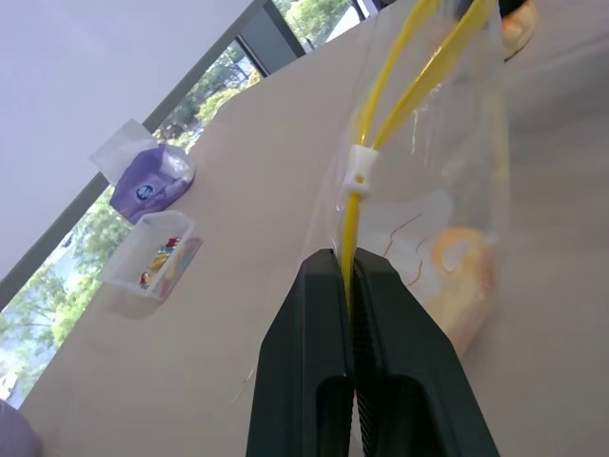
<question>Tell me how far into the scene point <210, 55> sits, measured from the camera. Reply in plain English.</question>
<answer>The camera is 925 millimetres from point <210, 55>.</answer>
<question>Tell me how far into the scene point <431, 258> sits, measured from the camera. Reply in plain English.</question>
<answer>The camera is 204 millimetres from point <431, 258>.</answer>
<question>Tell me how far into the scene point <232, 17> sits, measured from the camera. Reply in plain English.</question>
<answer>The camera is 1010 millimetres from point <232, 17>.</answer>
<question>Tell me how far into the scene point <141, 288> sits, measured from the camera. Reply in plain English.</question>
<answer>The camera is 398 millimetres from point <141, 288>.</answer>
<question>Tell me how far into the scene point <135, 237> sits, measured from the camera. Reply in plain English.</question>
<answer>The camera is 466 millimetres from point <135, 237>.</answer>
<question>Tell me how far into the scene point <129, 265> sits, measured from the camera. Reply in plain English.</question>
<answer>The camera is 450 millimetres from point <129, 265>.</answer>
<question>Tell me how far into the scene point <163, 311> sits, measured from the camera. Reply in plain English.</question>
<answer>The camera is 398 millimetres from point <163, 311>.</answer>
